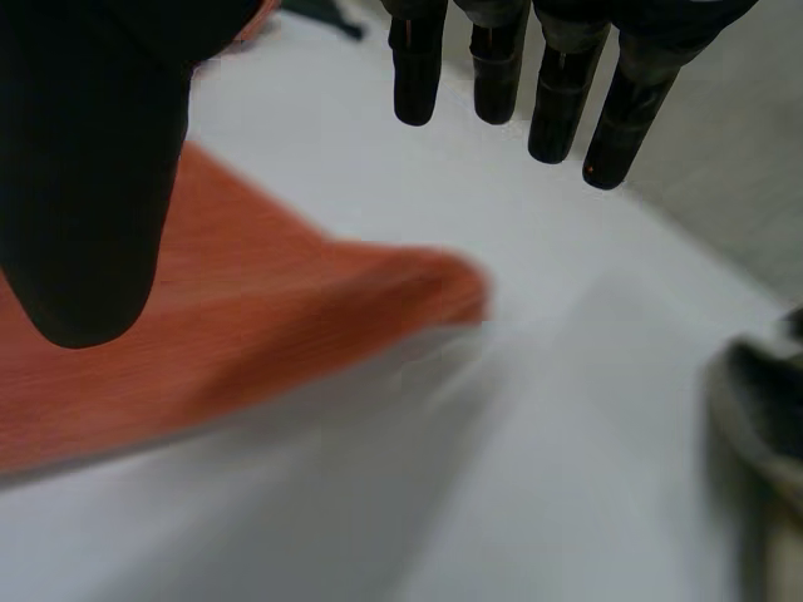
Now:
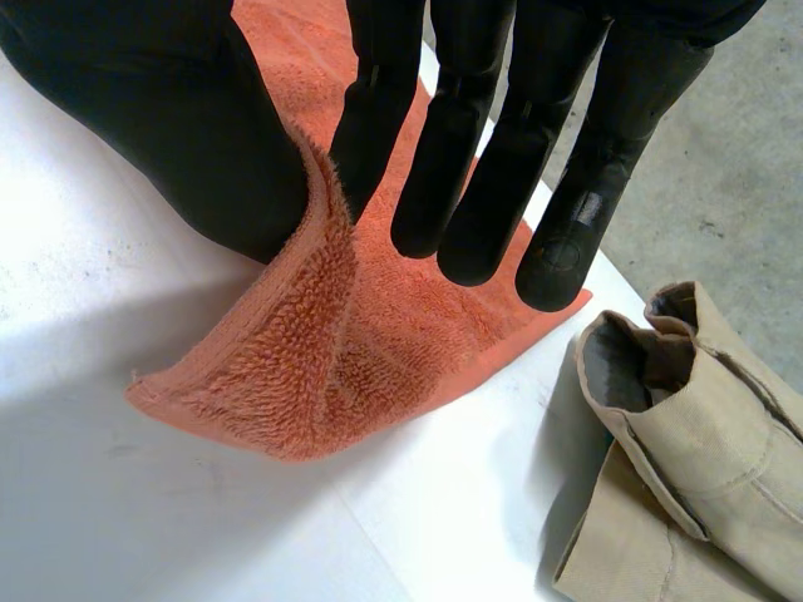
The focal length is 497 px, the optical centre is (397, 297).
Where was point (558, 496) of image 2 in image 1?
[741, 538]
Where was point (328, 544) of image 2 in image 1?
out of view
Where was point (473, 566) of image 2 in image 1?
out of view
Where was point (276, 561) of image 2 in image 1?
out of view
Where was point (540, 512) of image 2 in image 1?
[728, 560]
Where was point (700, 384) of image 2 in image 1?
out of view
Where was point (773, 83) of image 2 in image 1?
out of view
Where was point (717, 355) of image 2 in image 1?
out of view
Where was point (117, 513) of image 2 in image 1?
out of view
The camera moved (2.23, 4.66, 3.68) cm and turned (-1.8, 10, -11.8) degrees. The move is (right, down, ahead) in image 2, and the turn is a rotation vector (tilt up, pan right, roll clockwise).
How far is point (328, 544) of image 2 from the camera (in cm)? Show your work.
In image 1: out of view, so can't triangulate
Depth by eye ≈ 15.3 cm
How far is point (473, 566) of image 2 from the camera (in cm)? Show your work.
In image 1: out of view, so can't triangulate
Depth by eye ≈ 18.5 cm
